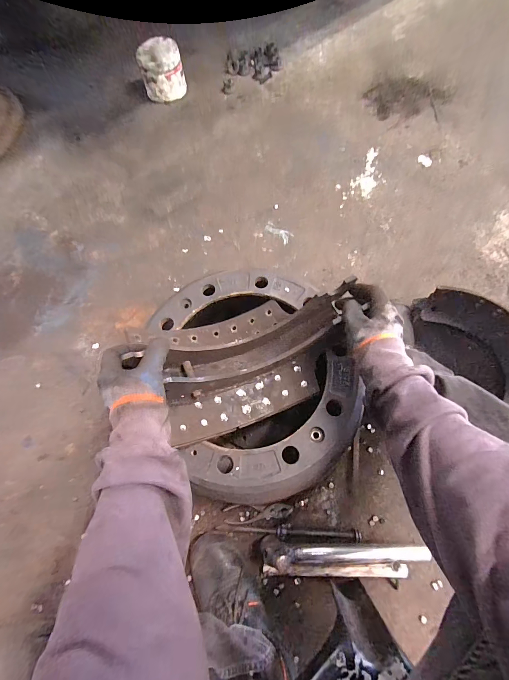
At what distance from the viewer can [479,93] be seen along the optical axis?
3.970ft

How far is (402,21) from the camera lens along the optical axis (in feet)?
4.51

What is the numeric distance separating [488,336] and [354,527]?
502 mm

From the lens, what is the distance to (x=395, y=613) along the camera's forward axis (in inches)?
24.33

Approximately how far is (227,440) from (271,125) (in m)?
1.13

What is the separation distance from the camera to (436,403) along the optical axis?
1.208ft

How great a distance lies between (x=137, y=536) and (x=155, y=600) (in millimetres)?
54

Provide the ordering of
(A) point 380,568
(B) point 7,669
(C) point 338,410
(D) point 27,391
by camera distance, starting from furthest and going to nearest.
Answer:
(D) point 27,391
(A) point 380,568
(C) point 338,410
(B) point 7,669

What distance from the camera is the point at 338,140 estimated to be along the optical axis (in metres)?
1.13

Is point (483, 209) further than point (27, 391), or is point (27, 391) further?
point (483, 209)

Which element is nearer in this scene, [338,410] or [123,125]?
[338,410]

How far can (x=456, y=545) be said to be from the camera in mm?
302

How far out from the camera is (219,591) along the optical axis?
1.929 feet

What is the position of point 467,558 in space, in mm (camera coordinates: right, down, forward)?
(195, 200, 290)

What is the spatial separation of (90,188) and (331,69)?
3.627 feet

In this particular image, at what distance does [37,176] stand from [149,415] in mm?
1220

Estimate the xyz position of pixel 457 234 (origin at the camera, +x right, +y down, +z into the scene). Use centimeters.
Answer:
(61.1, -31.6, 95.3)

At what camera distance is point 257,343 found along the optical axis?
1.899 ft

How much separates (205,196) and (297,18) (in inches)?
46.46

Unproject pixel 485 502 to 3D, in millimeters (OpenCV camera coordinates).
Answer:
(211, 148, 290)

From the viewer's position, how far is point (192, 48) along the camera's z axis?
1399 mm

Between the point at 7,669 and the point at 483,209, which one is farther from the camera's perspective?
the point at 483,209

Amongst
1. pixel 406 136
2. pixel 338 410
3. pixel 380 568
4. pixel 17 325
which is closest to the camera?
pixel 338 410
